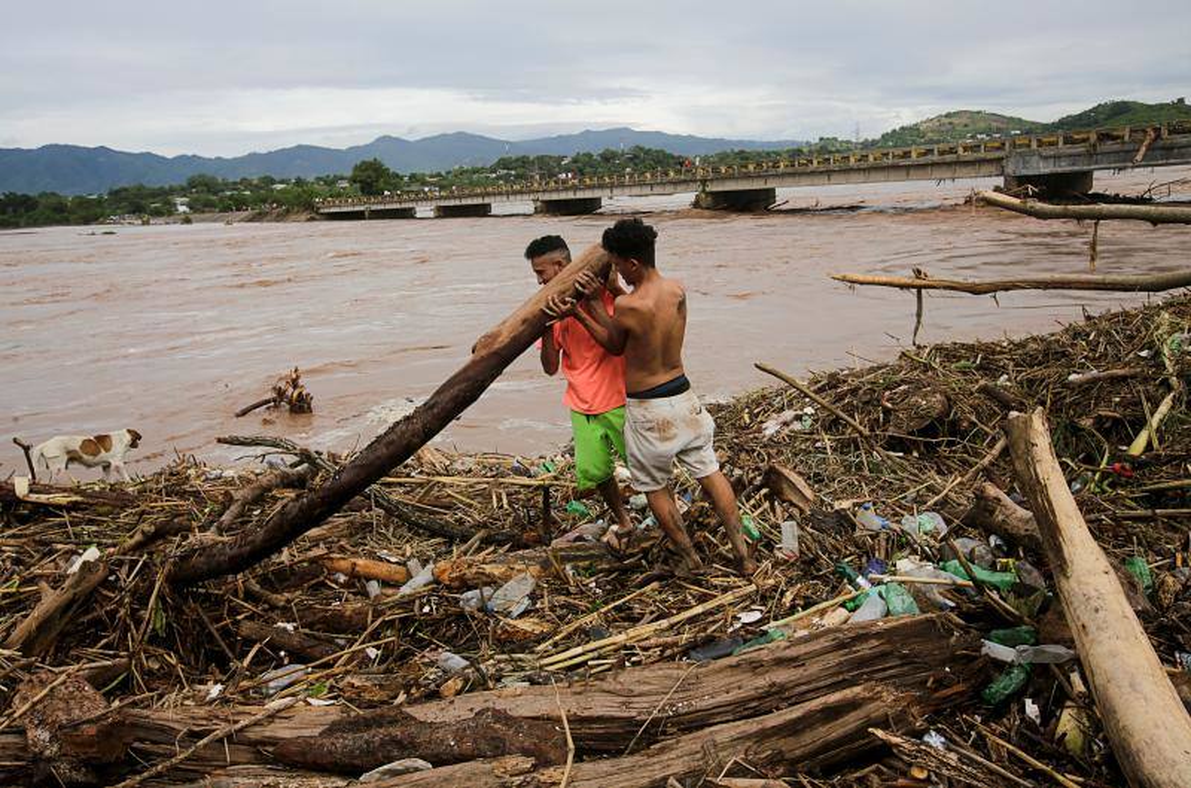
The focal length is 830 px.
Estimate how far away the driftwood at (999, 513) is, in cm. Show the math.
Opposite edges: (966, 513), (1043, 548)
Actual size ≈ 34.7 cm
Apparent size = √((1043 − 966)² + (548 − 513)²) = 85 px
Depth = focal length × actual size ÷ apparent size = 830 × 34.7 ÷ 85 = 338.8 cm
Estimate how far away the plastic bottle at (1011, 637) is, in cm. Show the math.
Opposite edges: (986, 638), (1036, 632)
Actual size ≈ 17.2 cm
Apparent size = √((1036 − 986)² + (638 − 632)²) = 50 px
Depth = focal length × actual size ÷ apparent size = 830 × 17.2 ÷ 50 = 285.5 cm
